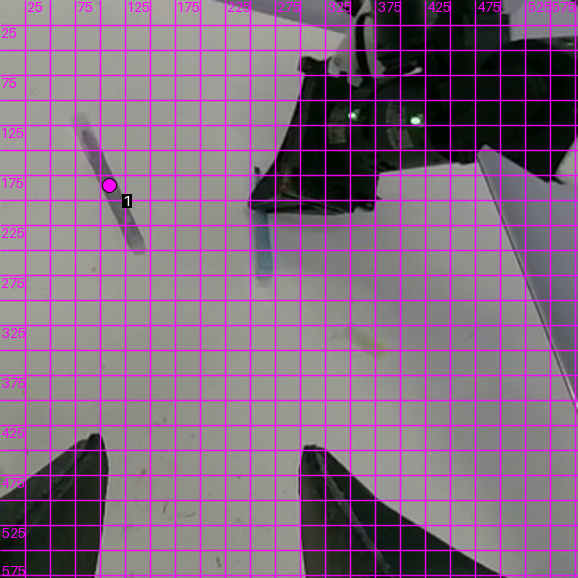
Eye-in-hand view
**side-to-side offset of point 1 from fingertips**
left by 92 mm

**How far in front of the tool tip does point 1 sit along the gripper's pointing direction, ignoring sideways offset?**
369 mm

